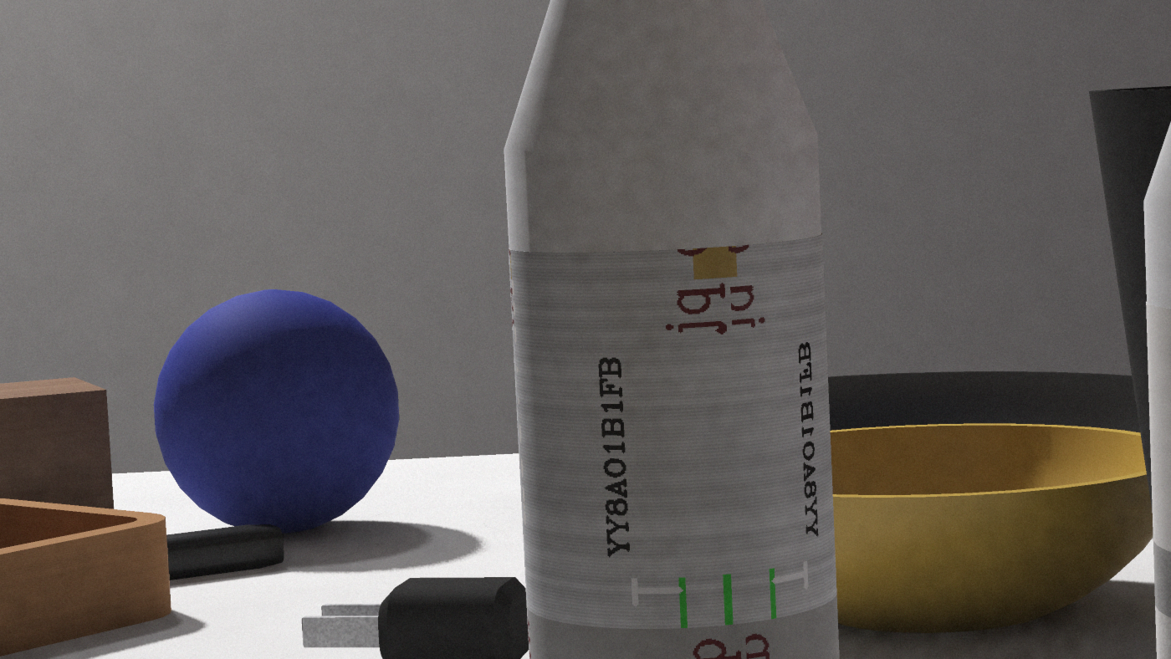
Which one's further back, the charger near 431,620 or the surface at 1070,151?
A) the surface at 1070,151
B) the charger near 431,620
A

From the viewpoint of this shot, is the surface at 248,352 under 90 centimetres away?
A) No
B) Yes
B

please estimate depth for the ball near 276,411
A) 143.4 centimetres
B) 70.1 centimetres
B

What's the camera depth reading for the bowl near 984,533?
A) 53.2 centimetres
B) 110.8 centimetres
A

